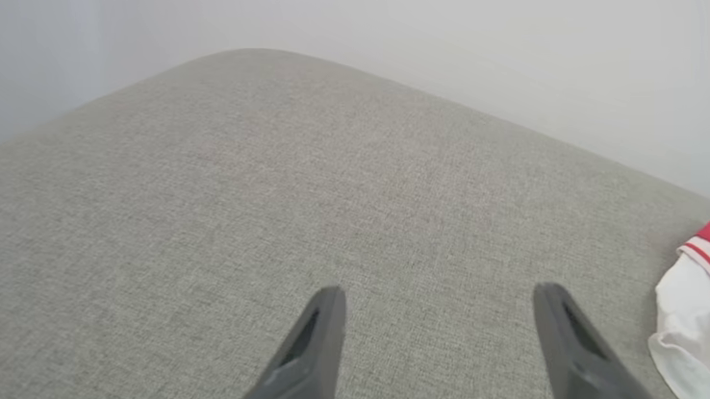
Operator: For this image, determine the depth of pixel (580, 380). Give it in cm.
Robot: 6.9
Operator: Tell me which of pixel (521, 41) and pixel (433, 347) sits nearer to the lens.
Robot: pixel (433, 347)
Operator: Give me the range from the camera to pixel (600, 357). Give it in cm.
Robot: 7.2
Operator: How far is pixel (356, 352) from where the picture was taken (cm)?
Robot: 21.3
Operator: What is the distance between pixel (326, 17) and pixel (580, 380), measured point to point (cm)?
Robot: 63.2
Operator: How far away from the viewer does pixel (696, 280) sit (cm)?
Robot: 24.3
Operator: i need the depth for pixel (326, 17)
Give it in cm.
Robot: 64.0
